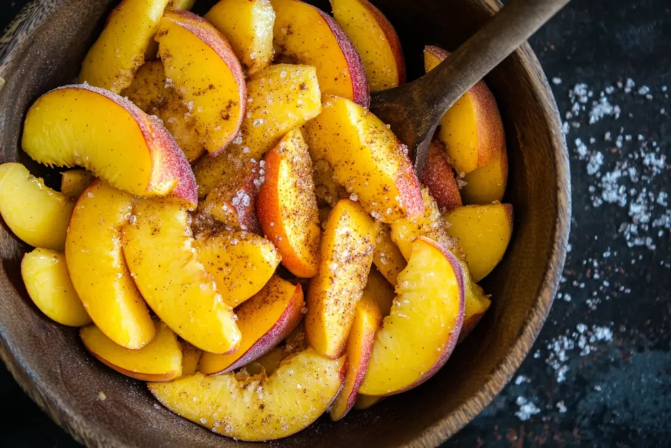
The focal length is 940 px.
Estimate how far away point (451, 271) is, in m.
0.324
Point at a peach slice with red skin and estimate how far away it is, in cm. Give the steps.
Pixel: (257, 397)
Opposite edges: (166, 407), (340, 386)
Span in pixels = √((340 - 166)² + (407 - 386)²) = 175 px
Real span ≈ 6.3 cm
Distance from the camera = focal length · real span / span in pixels = 940 · 6.3 / 175 = 33.8 cm
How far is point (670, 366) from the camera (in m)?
0.418
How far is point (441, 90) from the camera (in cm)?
33.9
